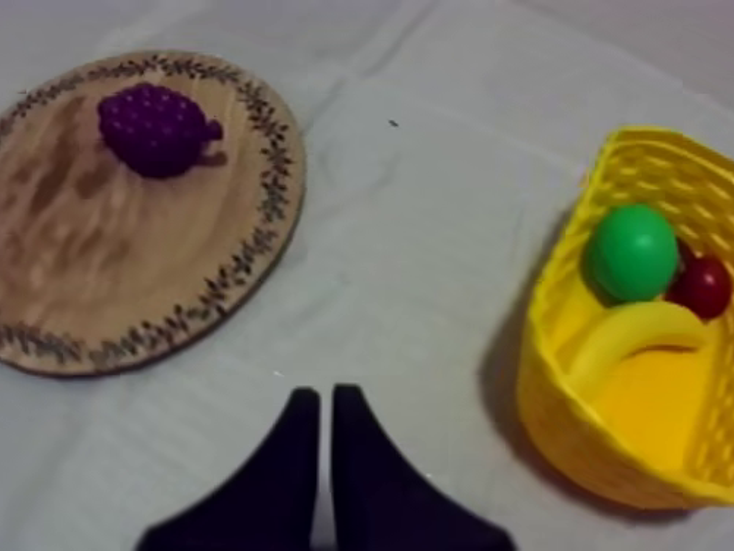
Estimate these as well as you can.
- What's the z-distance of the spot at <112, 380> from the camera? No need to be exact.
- 32 cm.
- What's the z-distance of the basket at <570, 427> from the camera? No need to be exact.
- 24 cm.
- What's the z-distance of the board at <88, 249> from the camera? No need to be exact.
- 36 cm.
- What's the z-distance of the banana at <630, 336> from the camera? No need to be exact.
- 33 cm.
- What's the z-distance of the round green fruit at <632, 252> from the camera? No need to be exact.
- 33 cm.
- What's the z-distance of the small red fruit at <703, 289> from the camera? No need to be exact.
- 34 cm.
